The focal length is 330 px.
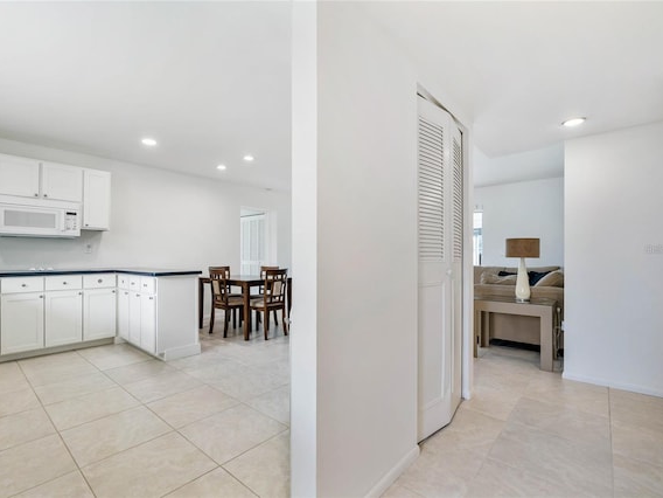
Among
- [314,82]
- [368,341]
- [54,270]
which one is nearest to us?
[314,82]

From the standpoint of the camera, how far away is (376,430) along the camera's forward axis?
1.58 meters

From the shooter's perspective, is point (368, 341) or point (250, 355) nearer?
point (368, 341)

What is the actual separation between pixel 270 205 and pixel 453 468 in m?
5.72

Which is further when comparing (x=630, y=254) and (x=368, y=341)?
(x=630, y=254)

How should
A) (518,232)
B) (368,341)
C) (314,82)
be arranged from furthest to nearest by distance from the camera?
(518,232)
(368,341)
(314,82)

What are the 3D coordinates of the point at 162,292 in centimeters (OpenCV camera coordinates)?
(-180, 47, 346)

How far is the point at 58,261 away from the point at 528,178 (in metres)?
7.39

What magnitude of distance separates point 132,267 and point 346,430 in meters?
4.45

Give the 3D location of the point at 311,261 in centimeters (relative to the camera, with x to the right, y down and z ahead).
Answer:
(-8, 5, 130)

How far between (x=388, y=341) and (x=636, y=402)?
246 cm

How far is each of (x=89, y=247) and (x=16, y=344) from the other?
1453 millimetres

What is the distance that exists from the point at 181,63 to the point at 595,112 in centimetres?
309

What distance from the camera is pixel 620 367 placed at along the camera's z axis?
9.92 ft

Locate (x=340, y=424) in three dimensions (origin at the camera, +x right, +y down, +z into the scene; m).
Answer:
(0.03, 0.73, 1.39)

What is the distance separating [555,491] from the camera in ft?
5.50

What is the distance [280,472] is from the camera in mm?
1712

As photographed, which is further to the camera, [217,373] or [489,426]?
[217,373]

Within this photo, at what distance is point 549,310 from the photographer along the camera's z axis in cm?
339

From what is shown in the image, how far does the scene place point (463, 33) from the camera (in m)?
1.71

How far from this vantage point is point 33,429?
2042mm

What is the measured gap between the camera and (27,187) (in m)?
3.60

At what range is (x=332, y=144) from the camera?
1358 mm
